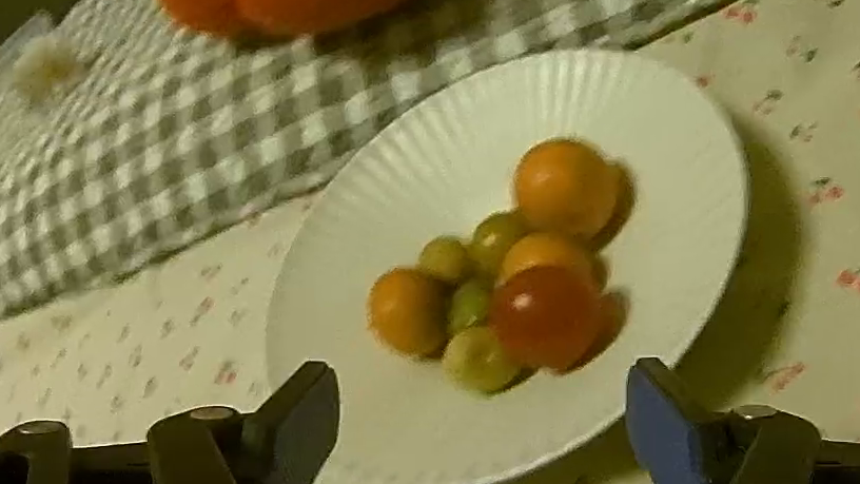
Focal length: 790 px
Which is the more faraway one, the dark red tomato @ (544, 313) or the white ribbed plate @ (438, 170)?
the white ribbed plate

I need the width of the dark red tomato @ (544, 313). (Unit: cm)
around 4 cm

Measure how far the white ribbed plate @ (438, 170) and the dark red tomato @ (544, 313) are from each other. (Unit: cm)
around 13 cm

